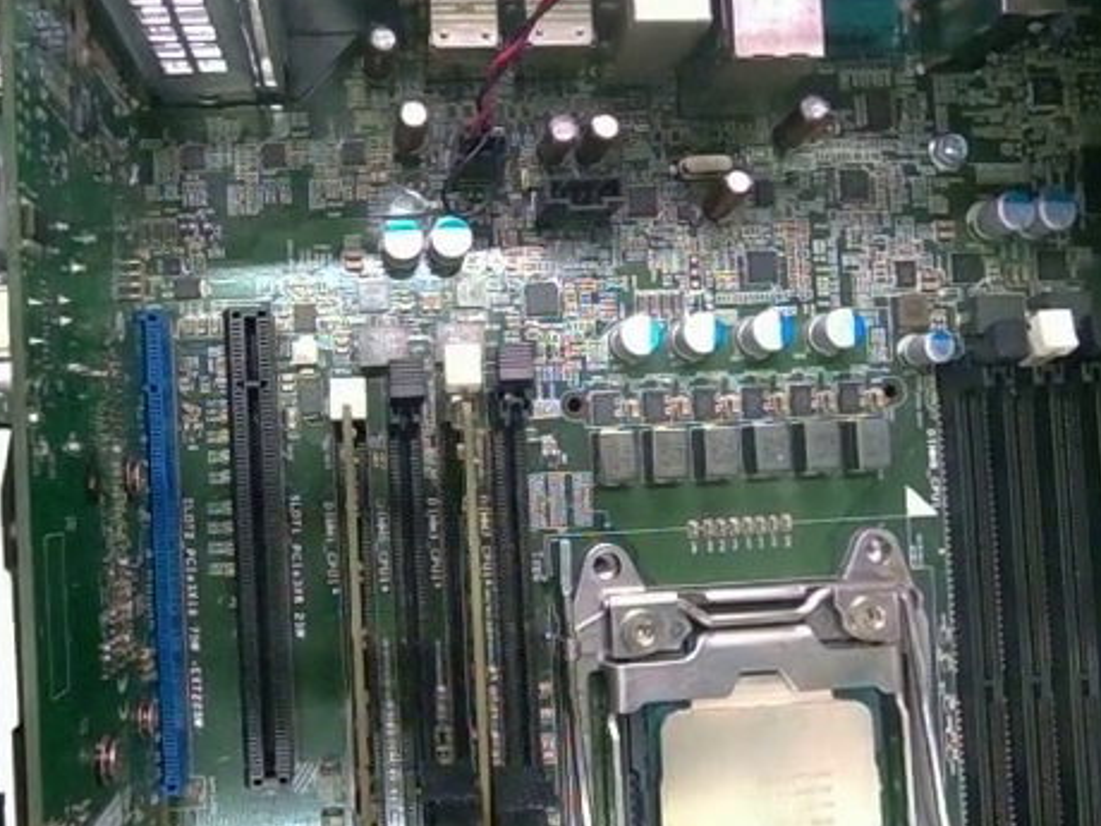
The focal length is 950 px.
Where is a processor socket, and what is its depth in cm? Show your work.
Location: (769, 776)
Endpoints: (662, 794), (882, 785)
Size in pixels = sqrt((882 - 662)**2 + (794 - 785)**2) = 220 px
Actual size ~ 4.4 cm
Depth = focal length * actual size / size in pixels = 950 * 4.4 / 220 = 19.0 cm
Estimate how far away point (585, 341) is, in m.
0.190
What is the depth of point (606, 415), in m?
0.189
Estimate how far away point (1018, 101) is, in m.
0.199
